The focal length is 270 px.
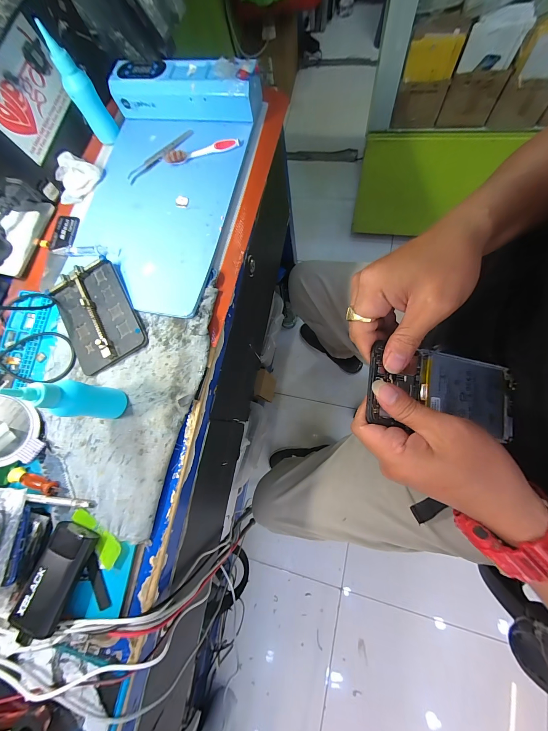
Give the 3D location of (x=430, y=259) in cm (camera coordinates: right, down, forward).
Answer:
(11.4, -7.7, 19.8)

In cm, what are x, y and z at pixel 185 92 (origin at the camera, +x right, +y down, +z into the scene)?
(-11.9, -36.7, 36.7)

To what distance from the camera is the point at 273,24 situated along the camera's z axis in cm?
122.9

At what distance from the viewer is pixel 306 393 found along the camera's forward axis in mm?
1104

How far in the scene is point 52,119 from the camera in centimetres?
37.9

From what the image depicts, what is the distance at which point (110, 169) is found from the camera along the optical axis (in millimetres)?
398

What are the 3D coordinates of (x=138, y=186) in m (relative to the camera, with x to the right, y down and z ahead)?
(-0.191, -0.252, 0.382)

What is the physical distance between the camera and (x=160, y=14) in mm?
543

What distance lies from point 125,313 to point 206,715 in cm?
120.2

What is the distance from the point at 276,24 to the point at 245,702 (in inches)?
105.49

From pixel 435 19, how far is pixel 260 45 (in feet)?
3.942

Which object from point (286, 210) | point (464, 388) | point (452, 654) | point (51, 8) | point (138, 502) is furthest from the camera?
point (452, 654)

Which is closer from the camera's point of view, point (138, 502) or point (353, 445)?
point (138, 502)

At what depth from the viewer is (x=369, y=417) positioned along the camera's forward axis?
0.746 feet

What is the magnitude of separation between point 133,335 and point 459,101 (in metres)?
0.950

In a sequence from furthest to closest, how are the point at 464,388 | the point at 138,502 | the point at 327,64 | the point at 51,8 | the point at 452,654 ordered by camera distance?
the point at 327,64
the point at 452,654
the point at 51,8
the point at 138,502
the point at 464,388

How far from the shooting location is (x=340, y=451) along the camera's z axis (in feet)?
1.672

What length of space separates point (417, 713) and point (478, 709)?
0.268 metres

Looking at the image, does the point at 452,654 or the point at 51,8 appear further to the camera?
the point at 452,654

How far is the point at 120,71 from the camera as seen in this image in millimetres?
380

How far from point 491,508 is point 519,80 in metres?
0.969

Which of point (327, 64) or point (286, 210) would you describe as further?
point (327, 64)

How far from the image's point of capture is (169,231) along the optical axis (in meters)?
0.361
